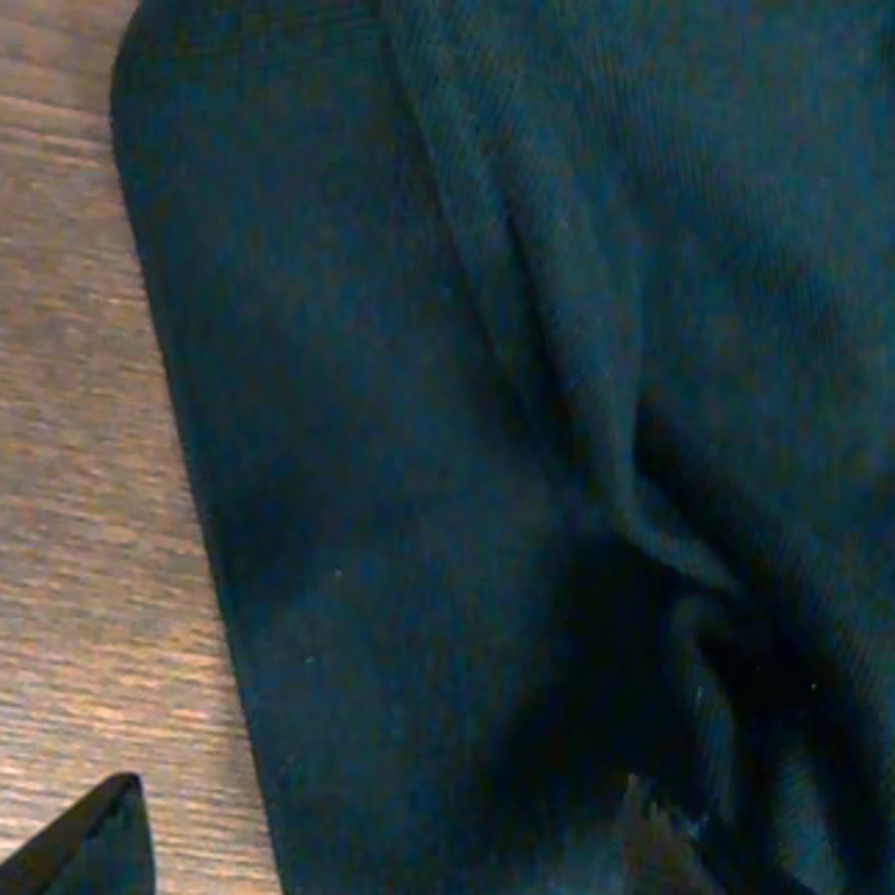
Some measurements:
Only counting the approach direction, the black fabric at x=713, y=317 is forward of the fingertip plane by 7.6 cm.
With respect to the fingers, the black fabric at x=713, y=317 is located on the right.
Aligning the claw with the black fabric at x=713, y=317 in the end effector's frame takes 5.4 cm to the right and 3.4 cm up.
